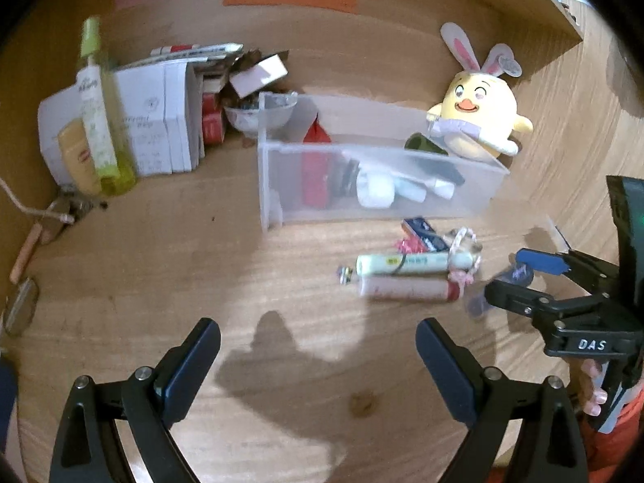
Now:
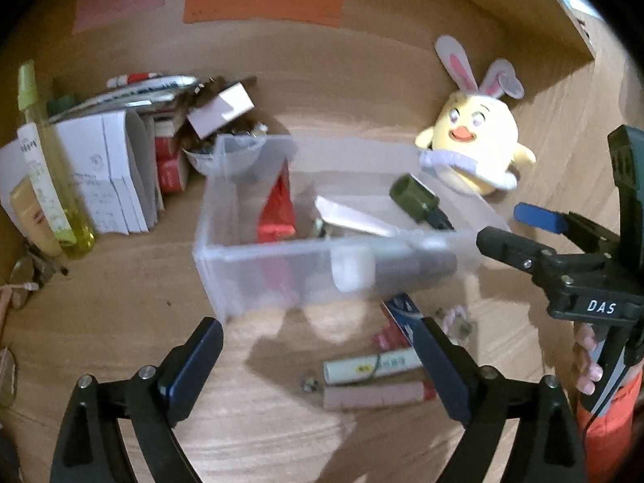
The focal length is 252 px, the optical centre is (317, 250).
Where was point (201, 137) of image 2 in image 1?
[241, 96]
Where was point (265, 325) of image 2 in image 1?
[302, 232]
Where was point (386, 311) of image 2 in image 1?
[406, 228]
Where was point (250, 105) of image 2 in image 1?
[285, 72]
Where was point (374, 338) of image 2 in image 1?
[398, 245]
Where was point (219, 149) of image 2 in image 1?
[260, 103]
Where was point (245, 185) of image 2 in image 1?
[279, 137]
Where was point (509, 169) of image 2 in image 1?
[511, 138]
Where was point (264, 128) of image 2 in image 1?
[295, 94]
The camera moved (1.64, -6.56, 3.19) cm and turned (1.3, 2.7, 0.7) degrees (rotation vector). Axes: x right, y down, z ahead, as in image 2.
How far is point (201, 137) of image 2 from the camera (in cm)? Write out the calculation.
In image 1: (241, 96)
Lens distortion: too large to triangulate
Estimated depth ≈ 24.2 cm
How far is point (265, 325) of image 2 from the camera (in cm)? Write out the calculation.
In image 1: (302, 232)
Lens distortion: small
Corrected for the turn = (302, 232) rotated by (-1.3, -2.7, -0.7) degrees = (290, 238)
Parallax in y = 238 − 325 = -87 px
Pixels from centre = 238 − 250 = -12 px
Depth = (focal length × move down − pixels from centre × move ahead) ÷ parallax = (252 × (-6.56) − (-12) × 3.19) ÷ (-87) = (-1653.12 − (-38.28)) ÷ (-87) = -1614.84 ÷ (-87) = 18.6 cm
